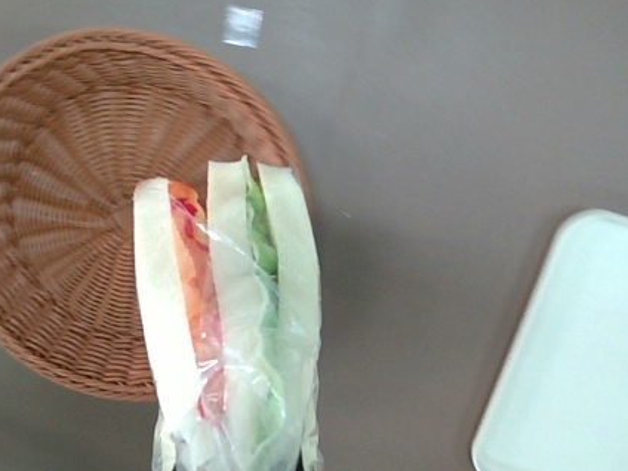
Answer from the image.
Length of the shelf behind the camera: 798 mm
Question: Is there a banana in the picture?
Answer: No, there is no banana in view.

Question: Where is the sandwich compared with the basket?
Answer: The sandwich is over the right-hand edge of the basket, partly covering it from the camera's view.

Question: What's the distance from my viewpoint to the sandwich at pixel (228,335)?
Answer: 138 mm

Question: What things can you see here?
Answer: I can see a wrapped sandwich, a round brown wicker basket, a white tray and a small shiny patch on a grey surface.

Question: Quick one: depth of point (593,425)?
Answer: 532 mm

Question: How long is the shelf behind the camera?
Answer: The shelf behind the camera is 798 mm long.

